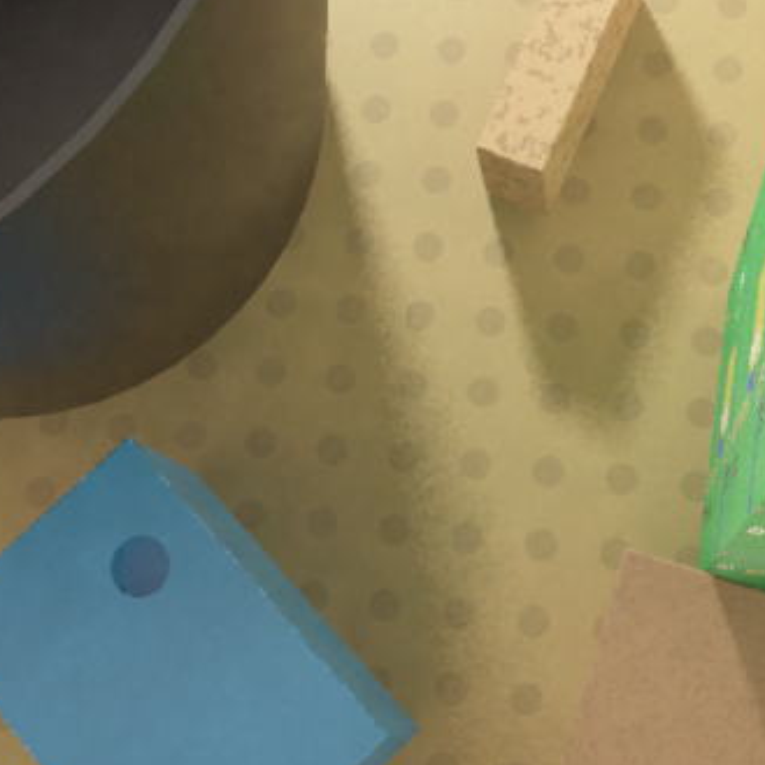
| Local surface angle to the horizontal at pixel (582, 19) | 0° |
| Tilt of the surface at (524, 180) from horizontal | 89° |
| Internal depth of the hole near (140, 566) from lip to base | 0.007 metres |
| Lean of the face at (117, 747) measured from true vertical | 90° |
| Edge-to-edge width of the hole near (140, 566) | 0.015 metres |
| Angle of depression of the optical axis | 77° |
